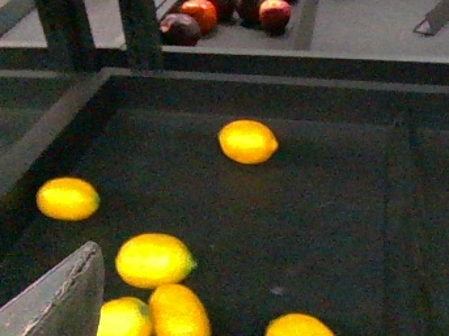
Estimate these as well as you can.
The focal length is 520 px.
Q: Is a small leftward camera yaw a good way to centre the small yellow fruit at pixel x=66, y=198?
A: yes
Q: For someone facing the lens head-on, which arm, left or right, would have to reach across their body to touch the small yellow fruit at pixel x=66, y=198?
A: left
